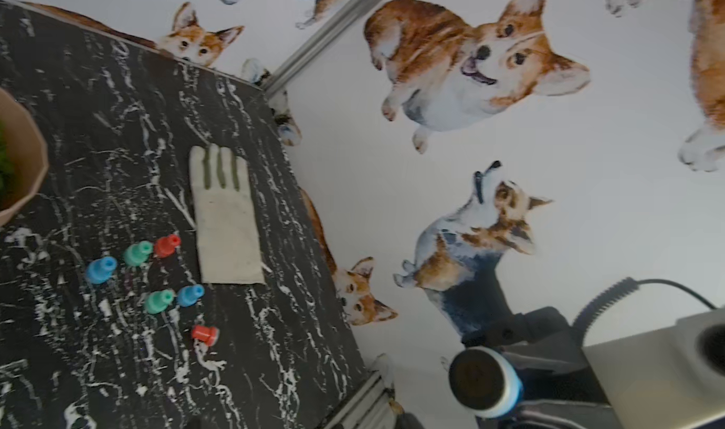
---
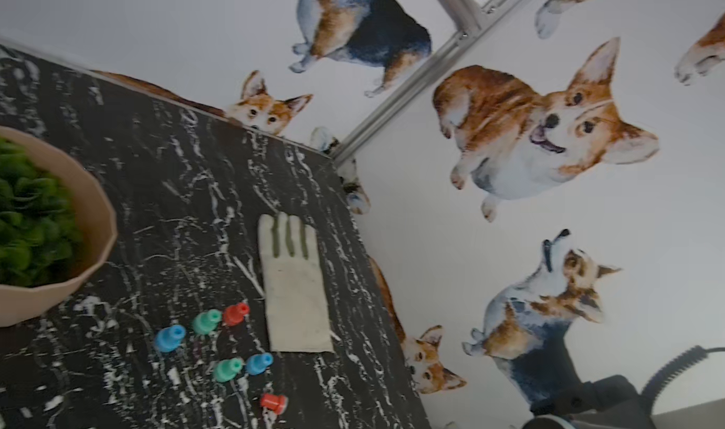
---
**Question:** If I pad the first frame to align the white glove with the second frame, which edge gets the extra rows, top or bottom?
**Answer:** Top.

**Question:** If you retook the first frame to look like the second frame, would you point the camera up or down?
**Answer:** Up.

